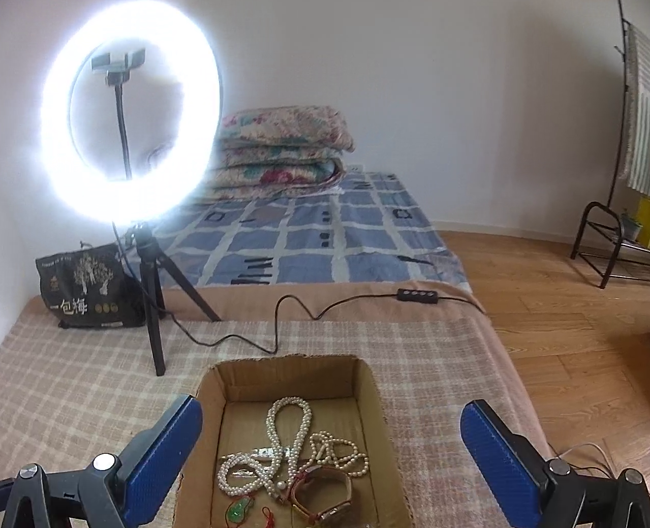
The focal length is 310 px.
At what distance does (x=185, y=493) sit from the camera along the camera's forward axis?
0.183 meters

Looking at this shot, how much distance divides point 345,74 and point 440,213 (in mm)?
866

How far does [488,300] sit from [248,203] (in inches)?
37.16

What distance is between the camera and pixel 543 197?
1477mm

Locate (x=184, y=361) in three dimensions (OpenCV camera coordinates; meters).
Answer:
(-0.198, 0.130, 0.390)

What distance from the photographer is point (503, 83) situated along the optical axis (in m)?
1.206

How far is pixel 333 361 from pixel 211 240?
589 millimetres

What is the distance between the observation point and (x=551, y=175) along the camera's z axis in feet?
4.611

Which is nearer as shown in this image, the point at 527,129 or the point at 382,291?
the point at 382,291

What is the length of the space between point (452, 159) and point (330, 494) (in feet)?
5.151

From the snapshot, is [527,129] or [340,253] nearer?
[340,253]

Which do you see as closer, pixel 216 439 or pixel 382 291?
pixel 216 439

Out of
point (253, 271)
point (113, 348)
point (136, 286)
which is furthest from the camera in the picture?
point (253, 271)

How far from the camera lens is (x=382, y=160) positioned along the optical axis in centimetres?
148.4

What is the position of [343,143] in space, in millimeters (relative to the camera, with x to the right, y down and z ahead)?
(61, -404, 988)

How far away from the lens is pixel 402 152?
4.771 feet

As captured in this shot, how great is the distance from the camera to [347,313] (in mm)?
479

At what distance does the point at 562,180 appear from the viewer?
1.408m

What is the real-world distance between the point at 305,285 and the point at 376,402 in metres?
0.309

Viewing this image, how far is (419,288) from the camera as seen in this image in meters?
0.540

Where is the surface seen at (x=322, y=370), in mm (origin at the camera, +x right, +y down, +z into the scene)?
(-3, 113, 319)

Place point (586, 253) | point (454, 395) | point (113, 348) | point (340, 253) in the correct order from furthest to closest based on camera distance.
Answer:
point (586, 253) → point (340, 253) → point (113, 348) → point (454, 395)

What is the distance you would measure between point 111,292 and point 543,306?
53.75 inches
